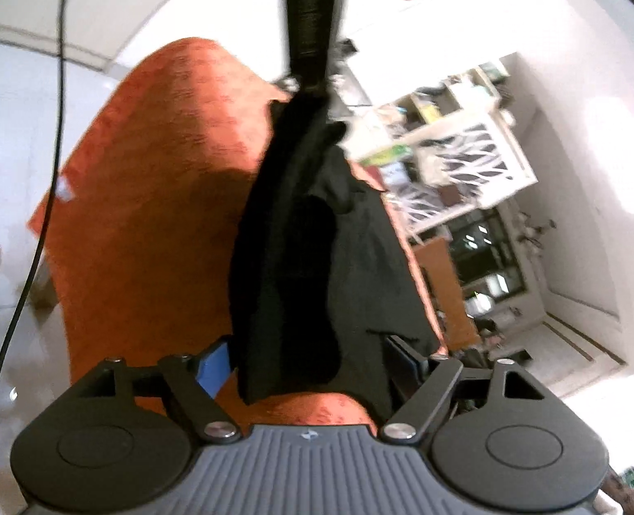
1. How far from the spot at (342, 169) is the spot at (392, 84)? Measure in feet. Answer in a sentence.
The vector from the spot at (392, 84) to the spot at (342, 169) has a length of 8.6 ft.
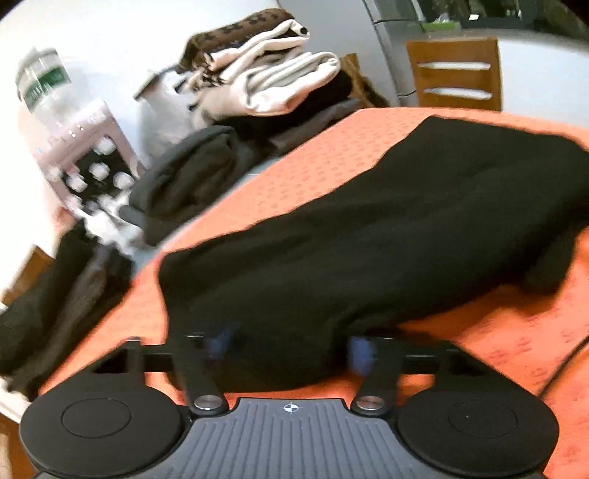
2. How far from the spot at (303, 32) is the spot at (240, 107)? Measure in feet. Answer in a sentence.
The vector from the spot at (240, 107) to the spot at (303, 32) has a length of 0.7 ft.
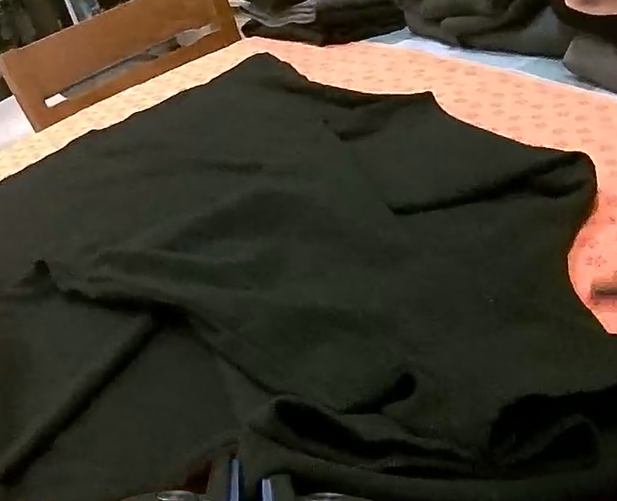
3. How far from the spot at (336, 220) is the spot at (381, 108)? Measure in feet. Answer in a sentence.
The vector from the spot at (381, 108) to the spot at (336, 220) has a length of 0.5 ft.
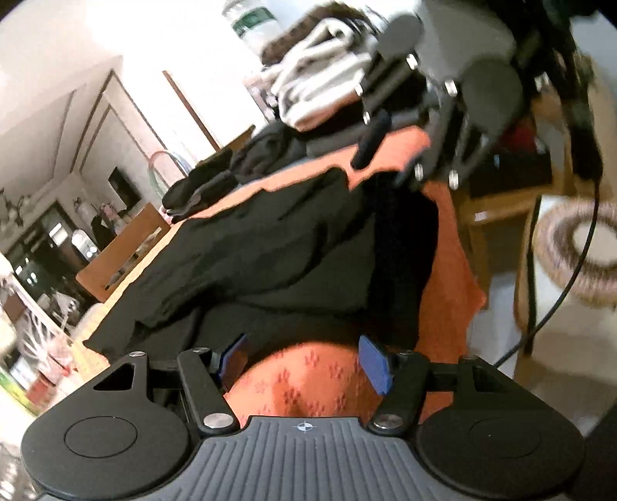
4. How far from the spot at (134, 196) is the spot at (224, 178)? Measure in feet. Answer in a sentence.
The vector from the spot at (224, 178) to the spot at (134, 196) has a length of 12.7 ft.
